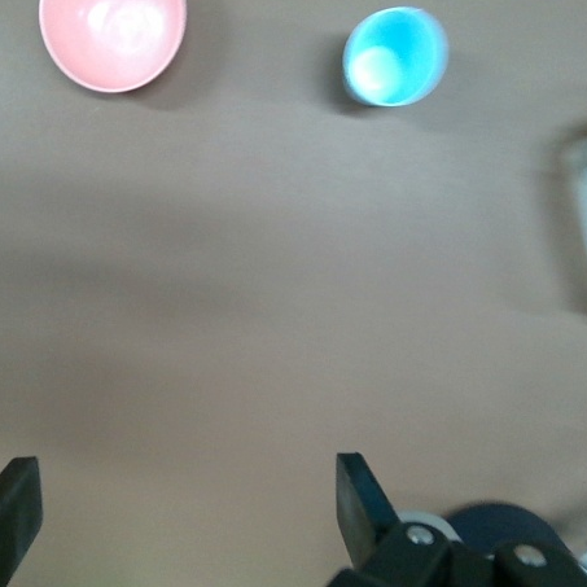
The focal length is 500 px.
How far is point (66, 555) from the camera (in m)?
0.644
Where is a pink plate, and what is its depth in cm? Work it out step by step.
Pixel: (112, 20)
Endpoints: (40, 28), (184, 28)
Size in the image = 184 − 40 = 144 px
True size ≈ 13.8 cm
Distance from the camera = focal length × true size / size in the image = 500 × 13.8 / 144 = 47.9 cm
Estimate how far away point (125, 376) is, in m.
0.585
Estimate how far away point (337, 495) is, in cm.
14.8
